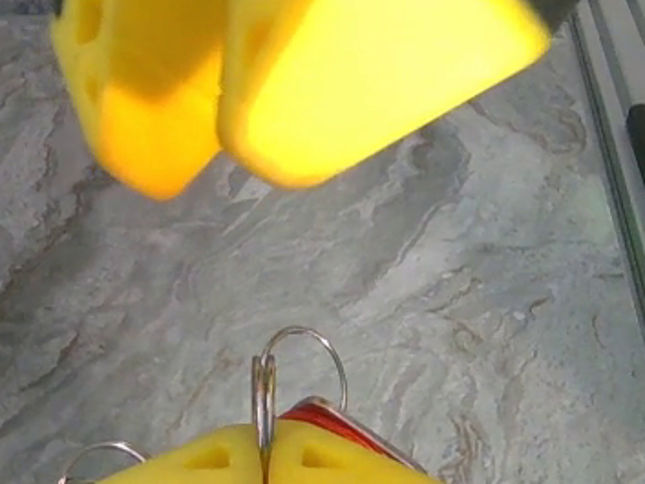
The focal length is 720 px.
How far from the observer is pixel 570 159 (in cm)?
45.1

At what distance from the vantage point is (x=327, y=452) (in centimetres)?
8.3

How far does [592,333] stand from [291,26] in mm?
308

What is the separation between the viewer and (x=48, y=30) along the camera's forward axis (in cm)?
61.7

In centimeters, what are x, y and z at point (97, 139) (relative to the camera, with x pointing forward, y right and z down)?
(10.8, -3.5, -1.6)

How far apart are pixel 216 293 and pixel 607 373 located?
0.188m

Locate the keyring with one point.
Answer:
[264, 388]

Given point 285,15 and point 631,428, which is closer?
point 285,15

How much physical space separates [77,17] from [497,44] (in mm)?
69

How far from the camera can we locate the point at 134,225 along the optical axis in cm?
41.6

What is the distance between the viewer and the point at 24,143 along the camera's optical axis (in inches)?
19.03

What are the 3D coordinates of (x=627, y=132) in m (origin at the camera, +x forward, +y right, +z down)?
(0.469, 0.192, -0.070)

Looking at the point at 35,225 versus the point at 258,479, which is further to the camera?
the point at 35,225

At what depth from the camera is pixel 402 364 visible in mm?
339

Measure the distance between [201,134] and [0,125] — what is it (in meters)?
0.446

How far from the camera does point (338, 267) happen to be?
1.268ft

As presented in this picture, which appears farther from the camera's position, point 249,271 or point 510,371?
point 249,271

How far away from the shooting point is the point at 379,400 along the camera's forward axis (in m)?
0.325
